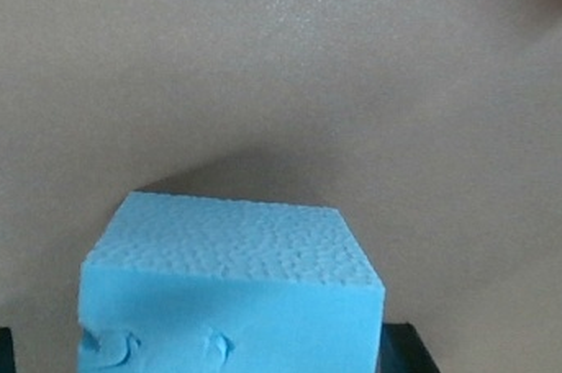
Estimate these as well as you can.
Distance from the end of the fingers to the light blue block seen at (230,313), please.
Roughly 1.8 in.
